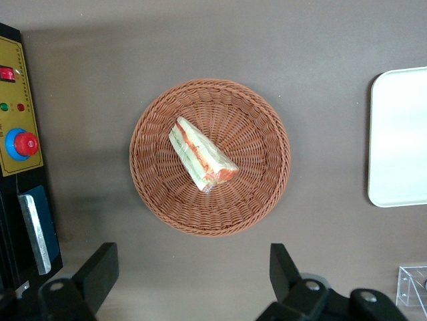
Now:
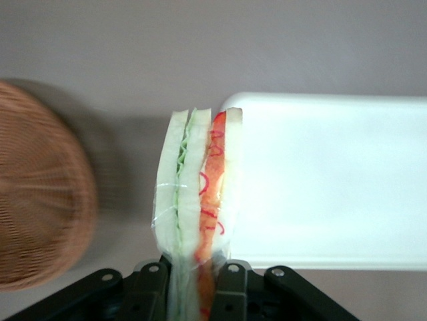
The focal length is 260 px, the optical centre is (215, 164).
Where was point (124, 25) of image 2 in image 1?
[297, 36]
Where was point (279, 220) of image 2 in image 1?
[416, 167]
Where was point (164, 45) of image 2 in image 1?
[325, 45]
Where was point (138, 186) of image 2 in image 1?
[304, 151]
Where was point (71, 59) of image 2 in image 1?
[259, 64]
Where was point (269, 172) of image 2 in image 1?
[406, 130]
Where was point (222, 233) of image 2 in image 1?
moved
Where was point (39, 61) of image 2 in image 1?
[237, 68]
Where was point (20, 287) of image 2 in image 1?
[232, 232]
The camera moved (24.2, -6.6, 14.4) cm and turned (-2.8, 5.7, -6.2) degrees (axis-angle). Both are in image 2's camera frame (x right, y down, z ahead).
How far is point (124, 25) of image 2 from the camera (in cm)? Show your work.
In image 1: (297, 36)
Lens distortion: small
Corrected for the turn = (297, 36) rotated by (2.8, -5.7, 6.2) degrees = (285, 32)
Parallax in x = 285 - 124 = 161 px
Pixels from centre = 285 - 215 = 70 px
Depth = (focal length × move right - pixels from centre × move ahead) / parallax = (260 × 24.2 - 70 × 14.4) / 161 = (6292 - 1008) / 161 = 5284 / 161 = 32.8 cm
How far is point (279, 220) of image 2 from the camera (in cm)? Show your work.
In image 1: (416, 167)
Lens distortion: small
Corrected for the turn = (416, 167) rotated by (2.8, -5.7, 6.2) degrees = (377, 173)
Parallax in x = 377 - 279 = 98 px
Pixels from centre = 377 - 215 = 162 px
Depth = (focal length × move right - pixels from centre × move ahead) / parallax = (260 × 24.2 - 162 × 14.4) / 98 = (6292 - 2332.8) / 98 = 3959.2 / 98 = 40.4 cm
